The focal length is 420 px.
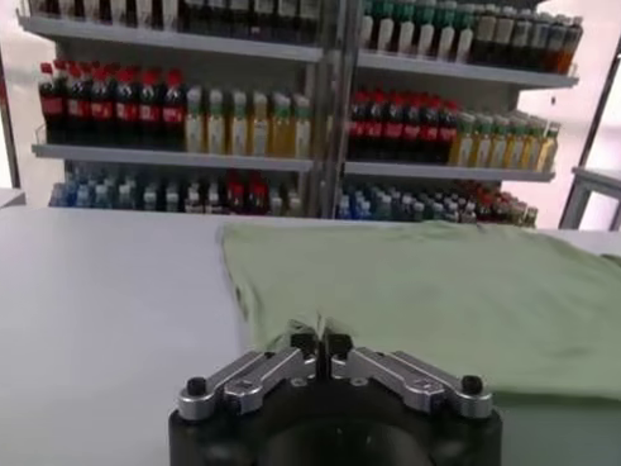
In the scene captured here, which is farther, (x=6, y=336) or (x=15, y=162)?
(x=15, y=162)

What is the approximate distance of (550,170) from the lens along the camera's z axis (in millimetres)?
1629

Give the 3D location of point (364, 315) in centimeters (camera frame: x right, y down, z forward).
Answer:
(5.4, 8.3, 41.7)

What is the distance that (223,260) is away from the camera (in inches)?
19.75

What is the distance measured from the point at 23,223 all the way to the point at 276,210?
0.96 meters

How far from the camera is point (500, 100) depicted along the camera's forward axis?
6.042ft

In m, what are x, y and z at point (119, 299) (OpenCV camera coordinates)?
(-0.186, 0.064, 0.396)

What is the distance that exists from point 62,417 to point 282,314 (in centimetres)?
19.6

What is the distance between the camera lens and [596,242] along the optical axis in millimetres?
745

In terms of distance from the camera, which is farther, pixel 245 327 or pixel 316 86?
pixel 316 86

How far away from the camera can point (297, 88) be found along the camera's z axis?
1622 millimetres

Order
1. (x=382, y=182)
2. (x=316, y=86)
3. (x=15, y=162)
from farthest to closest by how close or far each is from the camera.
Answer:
(x=382, y=182), (x=316, y=86), (x=15, y=162)

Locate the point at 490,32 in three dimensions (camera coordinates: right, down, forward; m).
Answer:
(0.611, -0.682, 1.429)

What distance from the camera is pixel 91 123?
1.22 meters

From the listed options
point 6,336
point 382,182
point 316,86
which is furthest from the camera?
point 382,182

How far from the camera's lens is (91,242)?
1.645 ft

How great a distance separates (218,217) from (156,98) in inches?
31.38

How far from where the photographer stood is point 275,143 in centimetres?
139.3

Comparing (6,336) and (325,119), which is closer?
(6,336)

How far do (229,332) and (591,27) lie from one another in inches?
80.01

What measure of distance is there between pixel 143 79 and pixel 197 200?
1.323 ft

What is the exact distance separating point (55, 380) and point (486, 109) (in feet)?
6.31

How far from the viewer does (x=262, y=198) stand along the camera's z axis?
1430 millimetres
